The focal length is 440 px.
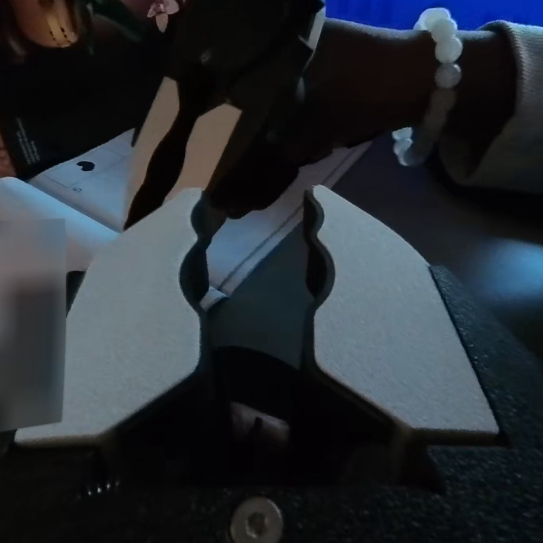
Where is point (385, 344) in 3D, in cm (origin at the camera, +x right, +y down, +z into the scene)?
(2.0, 1.2, 7.9)

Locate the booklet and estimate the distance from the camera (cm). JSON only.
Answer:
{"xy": [98, 168], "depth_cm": 31.2}

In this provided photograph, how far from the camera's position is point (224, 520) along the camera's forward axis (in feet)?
0.177

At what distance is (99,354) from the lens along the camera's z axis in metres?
0.077

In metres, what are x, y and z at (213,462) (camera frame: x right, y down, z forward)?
(-0.022, 0.068, 0.169)

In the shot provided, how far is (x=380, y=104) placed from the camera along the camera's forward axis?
0.207 m

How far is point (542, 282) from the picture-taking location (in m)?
0.257

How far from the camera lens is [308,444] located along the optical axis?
0.581 feet

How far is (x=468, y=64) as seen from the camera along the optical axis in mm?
211

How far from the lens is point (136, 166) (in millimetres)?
208

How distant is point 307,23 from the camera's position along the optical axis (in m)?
0.159
